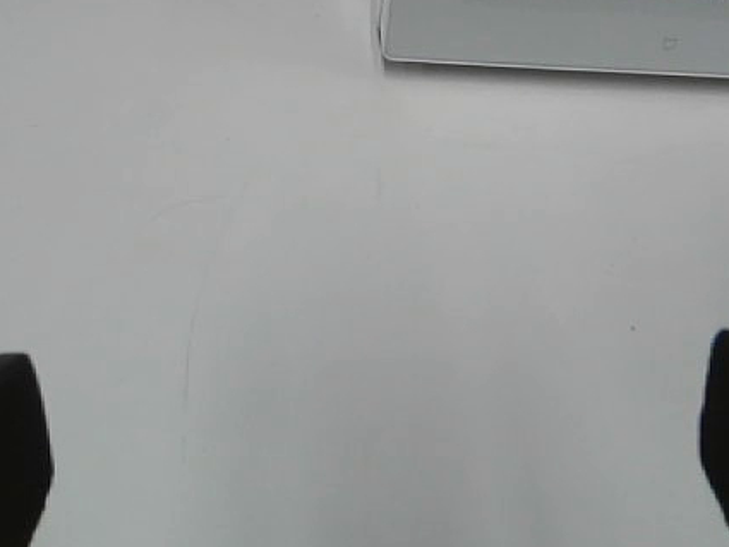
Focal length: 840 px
### I'd like the distance from the camera to the surface at (6, 246).
43.1 cm

### Tell me the distance from the viewpoint to the surface at (163, 321).
41.0 cm

### Is the camera closer to the surface at (211, 26) than to the surface at (206, 280)? Reply YES or NO.
NO

### Could you estimate how far the surface at (558, 144) is from the camera?
49.8 cm

### How far is the surface at (409, 330) from me, looking through this camera?
41.6 cm

### Let me know the depth of the surface at (83, 155).
47.1 cm

